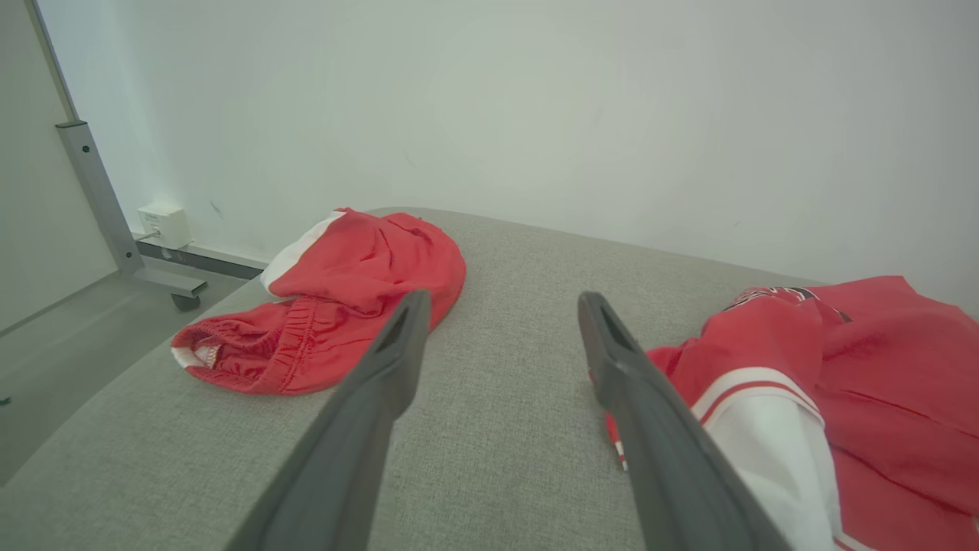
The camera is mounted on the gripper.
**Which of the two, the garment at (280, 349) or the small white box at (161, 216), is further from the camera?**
The farther one is the small white box.

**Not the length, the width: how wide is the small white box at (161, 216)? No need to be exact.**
Roughly 4 inches.

